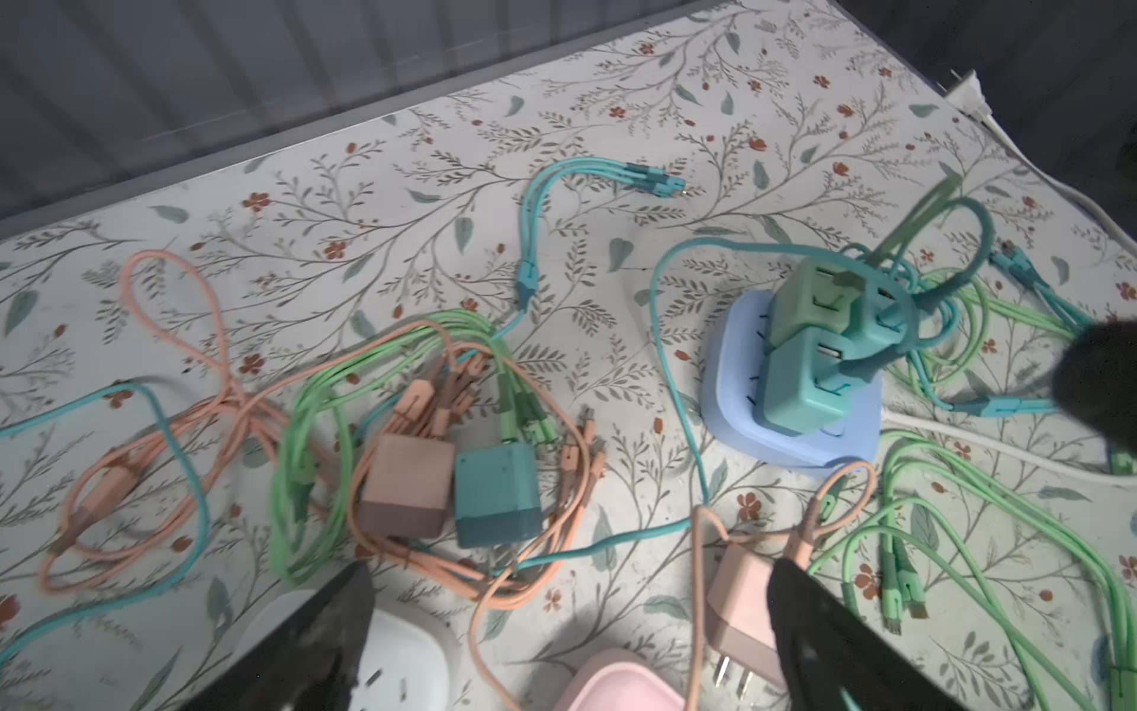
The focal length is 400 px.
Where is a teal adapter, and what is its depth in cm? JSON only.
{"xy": [499, 516], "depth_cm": 20.1}
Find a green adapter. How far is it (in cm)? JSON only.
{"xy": [819, 292], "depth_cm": 20.5}
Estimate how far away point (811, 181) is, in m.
0.343
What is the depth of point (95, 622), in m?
0.199
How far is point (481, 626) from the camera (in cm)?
21.0
